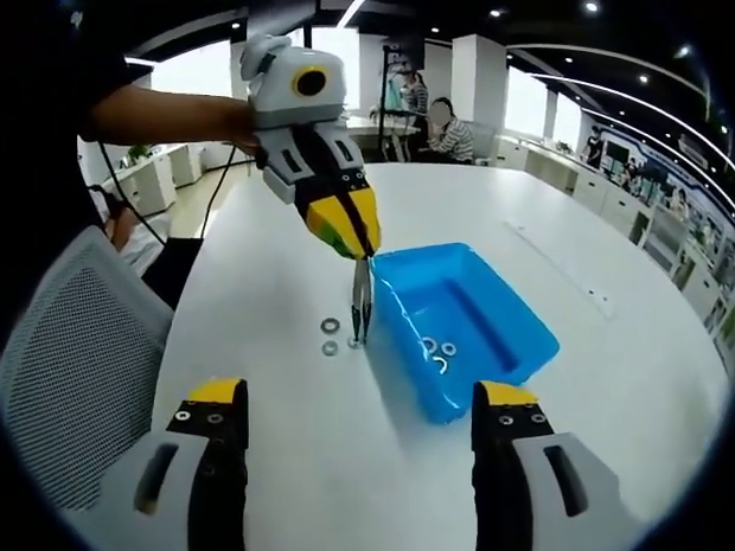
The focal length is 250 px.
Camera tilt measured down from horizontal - 39°
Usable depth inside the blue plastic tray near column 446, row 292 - 5.0 centimetres
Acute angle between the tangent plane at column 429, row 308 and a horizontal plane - 1°
